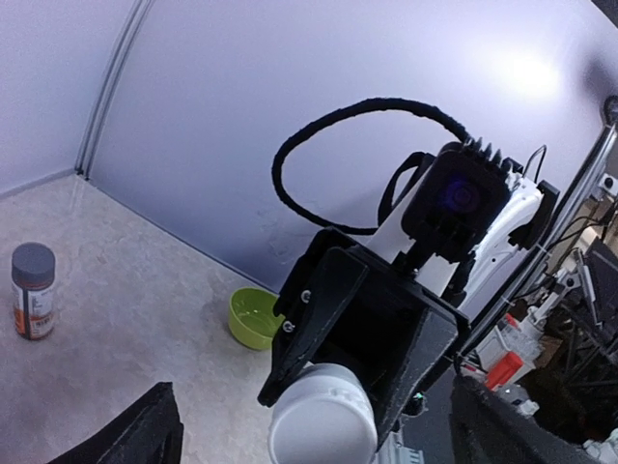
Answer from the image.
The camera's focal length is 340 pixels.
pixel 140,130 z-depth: 667 mm
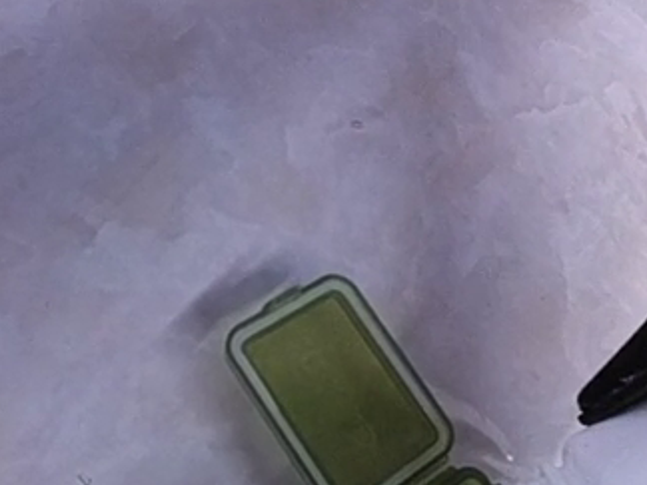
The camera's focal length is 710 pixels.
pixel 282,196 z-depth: 163 mm
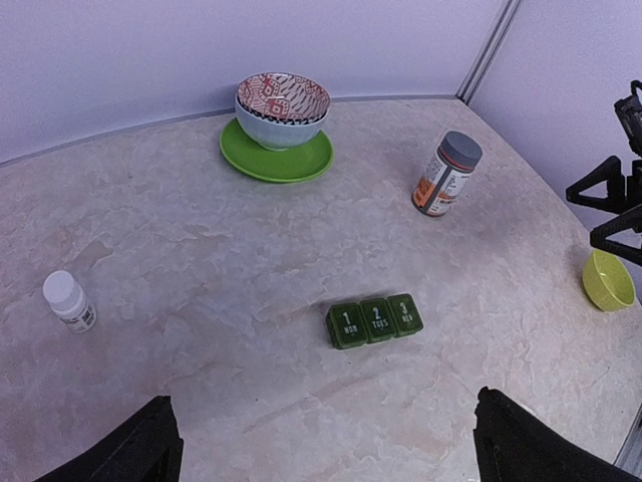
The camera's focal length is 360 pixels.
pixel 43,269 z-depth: 280 mm
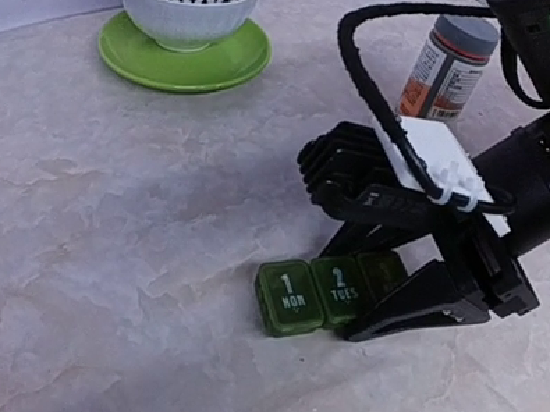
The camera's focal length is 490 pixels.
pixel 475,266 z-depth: 209 mm
